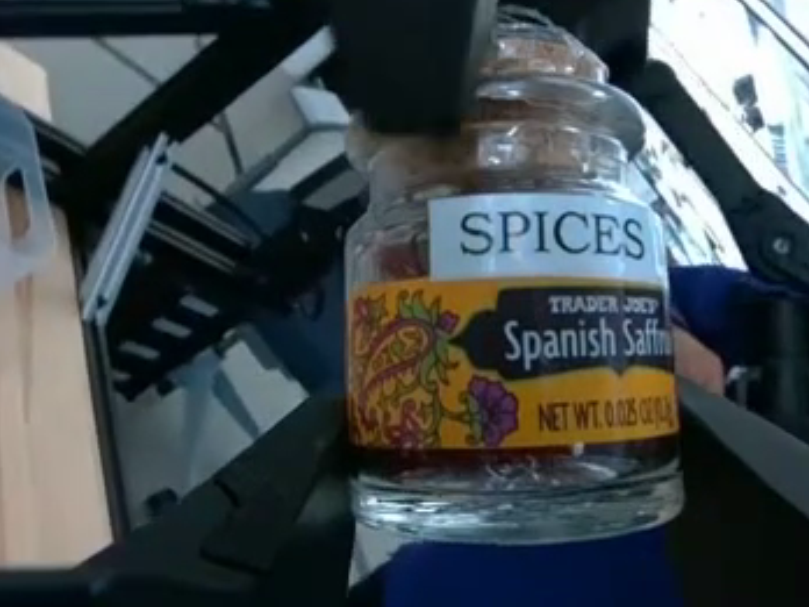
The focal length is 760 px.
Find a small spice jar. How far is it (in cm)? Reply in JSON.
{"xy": [507, 322], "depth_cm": 7.5}
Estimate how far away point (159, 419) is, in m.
1.822
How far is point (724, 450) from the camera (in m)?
0.080
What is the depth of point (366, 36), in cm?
7.3
